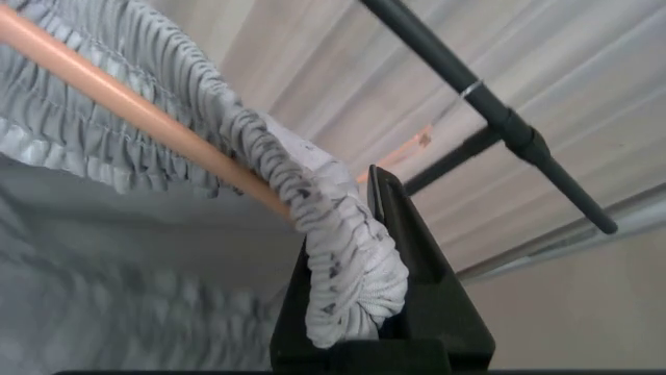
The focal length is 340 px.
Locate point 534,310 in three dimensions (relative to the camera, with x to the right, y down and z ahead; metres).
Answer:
(0.714, 0.433, 1.172)

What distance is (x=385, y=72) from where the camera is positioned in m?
1.006

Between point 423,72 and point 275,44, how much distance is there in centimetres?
43.9

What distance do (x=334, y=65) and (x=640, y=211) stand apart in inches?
46.69

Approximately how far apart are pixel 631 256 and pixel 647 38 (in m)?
0.650

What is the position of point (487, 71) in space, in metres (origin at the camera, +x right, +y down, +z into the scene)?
(0.454, -0.337, 0.973)

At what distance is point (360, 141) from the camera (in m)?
1.205

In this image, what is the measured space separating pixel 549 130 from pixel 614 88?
7.68 inches

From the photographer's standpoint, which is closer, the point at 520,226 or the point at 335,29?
the point at 335,29

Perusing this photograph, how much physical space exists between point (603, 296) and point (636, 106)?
0.592 m

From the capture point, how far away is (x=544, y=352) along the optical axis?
108.2 cm

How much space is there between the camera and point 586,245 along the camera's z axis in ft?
3.860

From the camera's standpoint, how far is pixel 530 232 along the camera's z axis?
1427 millimetres

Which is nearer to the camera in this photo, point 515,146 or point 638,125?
point 515,146

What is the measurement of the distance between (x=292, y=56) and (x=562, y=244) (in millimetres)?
1253

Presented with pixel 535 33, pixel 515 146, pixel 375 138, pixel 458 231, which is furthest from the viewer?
pixel 458 231

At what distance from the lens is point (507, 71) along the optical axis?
96.8cm

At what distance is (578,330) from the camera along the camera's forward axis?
104.6 cm

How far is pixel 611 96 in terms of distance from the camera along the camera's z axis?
0.992 meters

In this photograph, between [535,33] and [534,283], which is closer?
[535,33]

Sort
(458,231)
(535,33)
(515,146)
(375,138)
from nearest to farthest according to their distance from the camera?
(515,146) < (535,33) < (375,138) < (458,231)

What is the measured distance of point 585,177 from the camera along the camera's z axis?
1203 millimetres

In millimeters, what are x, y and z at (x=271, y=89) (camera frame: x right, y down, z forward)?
(-191, -313, 1073)
